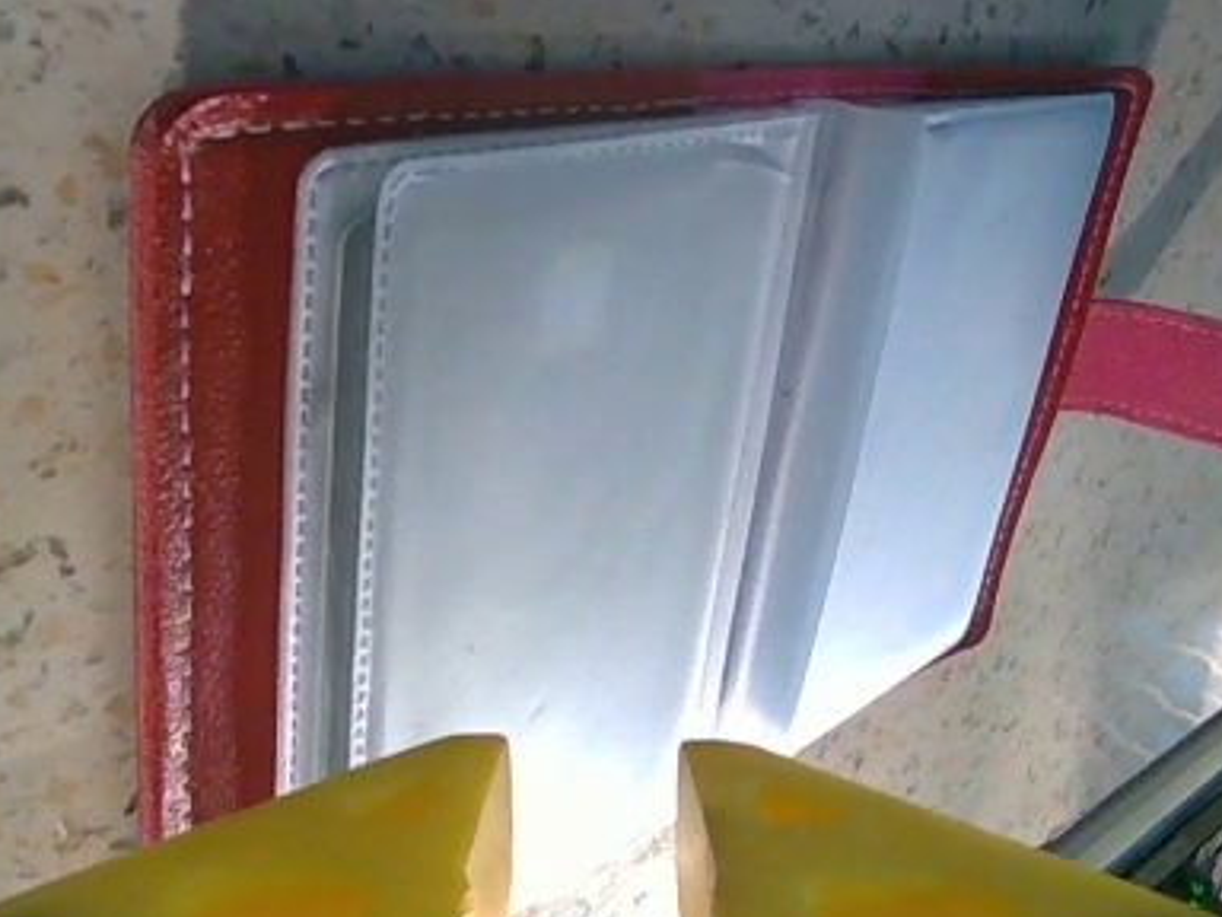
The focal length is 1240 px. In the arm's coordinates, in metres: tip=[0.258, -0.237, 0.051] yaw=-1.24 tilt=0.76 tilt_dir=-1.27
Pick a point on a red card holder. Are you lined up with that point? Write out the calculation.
Red card holder: pixel (217, 157)
Going straight down, the gripper lands at: (365, 610)
Error right in the picture ≈ -0.006 m
Error up in the picture ≈ 0.043 m
Picture right, in the arm's axes = (cos(yaw), sin(yaw)) = (cos(-1.24), sin(-1.24)) = (0.325, -0.946)
Picture up, in the arm's axes = (-sin(yaw), cos(yaw)) = (0.946, 0.325)
Move = error right × picture right + error up × picture up = -0.006 × (0.325, -0.946) + 0.043 × (0.946, 0.325) = (0.039, 0.020) m
Target = tip + move = (0.258, -0.237) + (0.039, 0.020) = (0.297, -0.217) m
Length of the move = √(0.039² + 0.020²) = 0.044 m
Lined up (within 0.02 m)? 0.044 ≥ 0.02, so no
